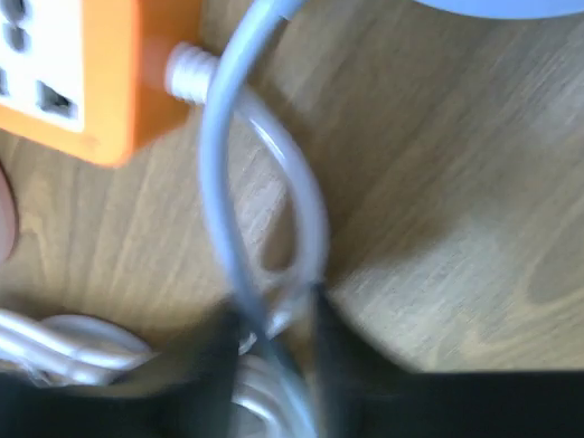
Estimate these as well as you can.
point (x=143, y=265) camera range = 17 cm
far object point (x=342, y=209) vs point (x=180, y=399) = point (x=342, y=209)
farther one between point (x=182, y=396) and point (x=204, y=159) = point (x=204, y=159)
